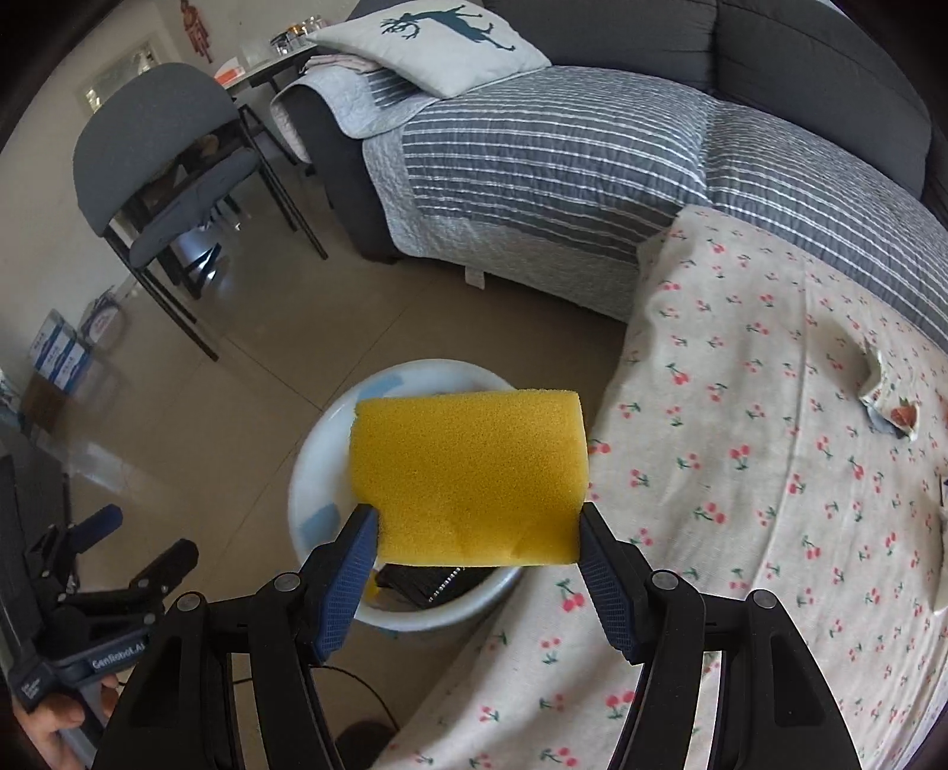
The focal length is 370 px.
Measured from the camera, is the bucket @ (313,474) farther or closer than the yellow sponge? farther
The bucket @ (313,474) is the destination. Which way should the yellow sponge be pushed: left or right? left
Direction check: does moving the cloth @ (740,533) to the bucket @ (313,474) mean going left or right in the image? left
